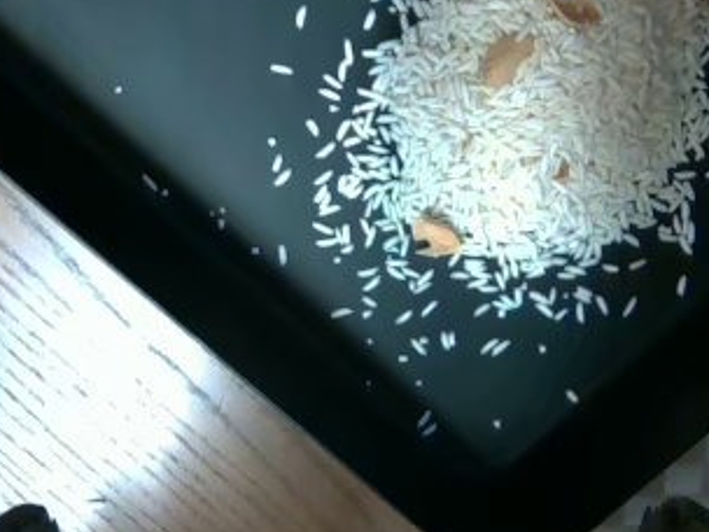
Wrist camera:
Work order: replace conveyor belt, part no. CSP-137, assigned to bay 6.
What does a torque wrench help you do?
It helps you tighten a bolt or nut to a specific torque.
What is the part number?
CSP-137
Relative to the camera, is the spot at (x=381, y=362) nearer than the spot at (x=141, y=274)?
No.
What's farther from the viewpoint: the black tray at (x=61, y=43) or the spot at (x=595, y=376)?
The spot at (x=595, y=376).
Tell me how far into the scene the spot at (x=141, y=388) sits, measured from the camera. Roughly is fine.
25 cm.
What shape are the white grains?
They are small, thin and elongated.
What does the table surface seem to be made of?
Wood, or a wood-look material
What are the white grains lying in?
A black tray
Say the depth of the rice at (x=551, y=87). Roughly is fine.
22 cm.
